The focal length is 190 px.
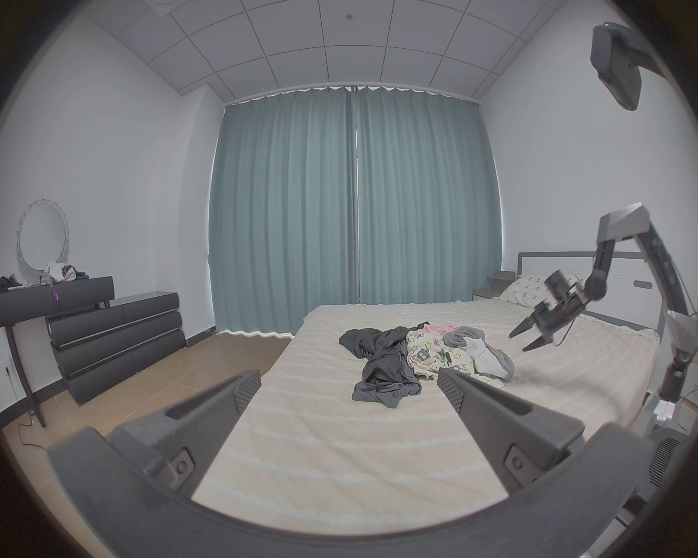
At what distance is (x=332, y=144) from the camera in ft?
5.524

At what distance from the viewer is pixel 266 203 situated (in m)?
1.761

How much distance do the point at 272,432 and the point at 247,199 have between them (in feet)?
6.766

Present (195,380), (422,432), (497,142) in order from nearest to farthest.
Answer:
(422,432) < (195,380) < (497,142)

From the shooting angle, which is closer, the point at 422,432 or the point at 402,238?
the point at 422,432

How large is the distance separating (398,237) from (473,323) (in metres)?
1.073

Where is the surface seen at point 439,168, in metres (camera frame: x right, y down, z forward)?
(0.969, -1.164, 1.688)

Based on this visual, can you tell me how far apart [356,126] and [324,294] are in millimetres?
1798

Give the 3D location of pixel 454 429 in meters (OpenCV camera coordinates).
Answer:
(0.231, 0.325, 0.301)

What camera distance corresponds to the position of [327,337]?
874 millimetres

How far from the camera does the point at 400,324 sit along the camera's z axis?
1012mm

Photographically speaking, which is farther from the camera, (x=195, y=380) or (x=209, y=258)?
(x=209, y=258)

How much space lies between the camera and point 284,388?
0.490 meters

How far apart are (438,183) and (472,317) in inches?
55.34

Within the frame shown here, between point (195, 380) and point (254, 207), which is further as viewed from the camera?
point (254, 207)

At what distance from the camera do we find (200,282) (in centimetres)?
169.5

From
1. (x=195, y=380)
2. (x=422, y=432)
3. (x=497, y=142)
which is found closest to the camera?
(x=422, y=432)

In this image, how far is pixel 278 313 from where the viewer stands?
6.126 feet

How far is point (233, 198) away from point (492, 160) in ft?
9.832

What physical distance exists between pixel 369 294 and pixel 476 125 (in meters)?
2.456

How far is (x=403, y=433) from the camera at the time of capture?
1.041 ft

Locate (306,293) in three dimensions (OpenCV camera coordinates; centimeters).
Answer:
(-40.7, 14.7, 182.9)

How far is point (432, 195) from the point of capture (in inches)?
67.62
